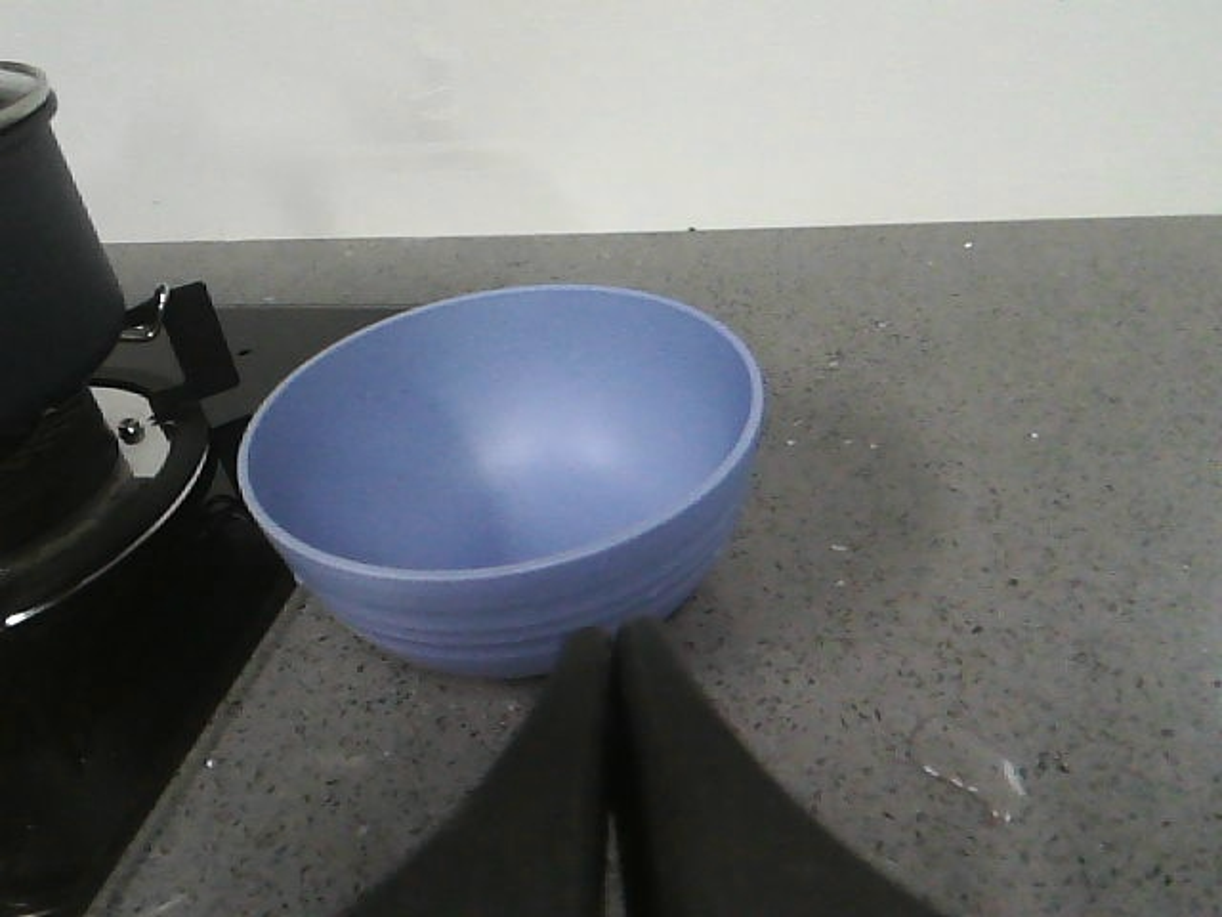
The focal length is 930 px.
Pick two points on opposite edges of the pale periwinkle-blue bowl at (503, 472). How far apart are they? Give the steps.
Actual span ≈ 13.7 cm
Edges: (297, 574), (754, 360)
Apparent span = √((754 − 297)² + (574 − 360)²) = 505 px
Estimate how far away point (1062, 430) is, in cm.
34.9
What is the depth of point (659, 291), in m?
0.476
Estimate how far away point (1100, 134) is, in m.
0.488
